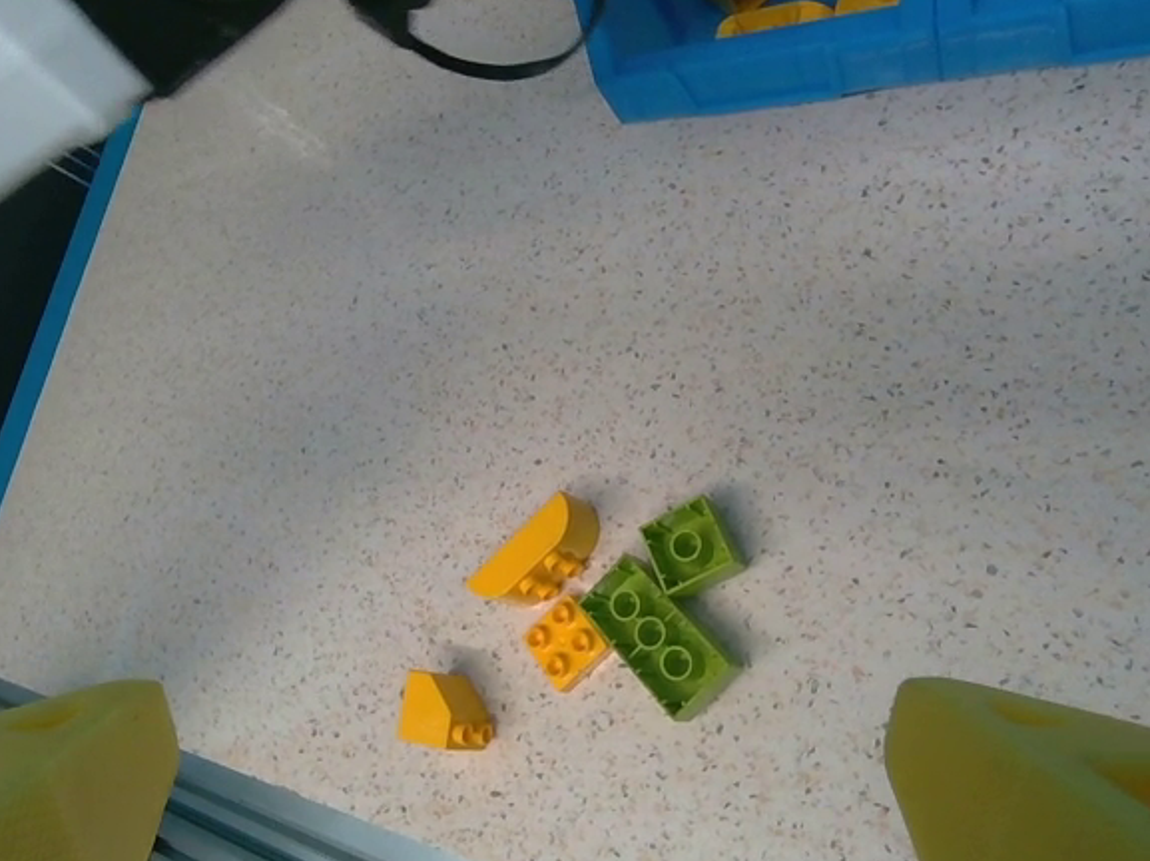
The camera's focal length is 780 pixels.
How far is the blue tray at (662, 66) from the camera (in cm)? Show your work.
Real span ~ 15.0 cm
Opposite edges: (588, 50), (933, 15)
Span in the image = sqrt((933 - 588)**2 + (50 - 15)**2) = 347 px
Depth = focal length * real span / span in the image = 780 * 15.0 / 347 = 33.7 cm
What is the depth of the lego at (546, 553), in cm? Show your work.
Real span ~ 5.9 cm
Opposite edges: (501, 598), (593, 508)
Span in the image = sqrt((593 - 501)**2 + (598 - 508)**2) = 129 px
Depth = focal length * real span / span in the image = 780 * 5.9 / 129 = 35.7 cm
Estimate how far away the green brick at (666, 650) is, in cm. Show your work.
Real span ~ 6.7 cm
Opposite edges: (600, 580), (712, 699)
Span in the image = sqrt((712 - 600)**2 + (699 - 580)**2) = 163 px
Depth = focal length * real span / span in the image = 780 * 6.7 / 163 = 32.1 cm
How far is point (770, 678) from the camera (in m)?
0.308
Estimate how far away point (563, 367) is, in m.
0.411
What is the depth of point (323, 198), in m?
0.576
